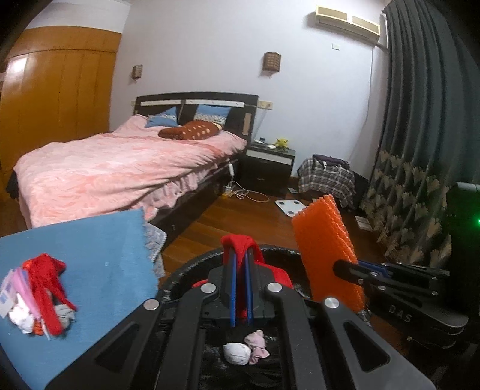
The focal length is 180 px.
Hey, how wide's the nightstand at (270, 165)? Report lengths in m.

0.547 m

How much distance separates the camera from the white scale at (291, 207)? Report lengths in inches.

66.6 in

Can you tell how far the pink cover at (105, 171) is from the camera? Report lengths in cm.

63.8 cm

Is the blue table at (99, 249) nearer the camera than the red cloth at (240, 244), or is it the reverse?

the red cloth

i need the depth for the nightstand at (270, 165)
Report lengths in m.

1.766 m

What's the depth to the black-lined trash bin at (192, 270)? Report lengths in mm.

300 mm

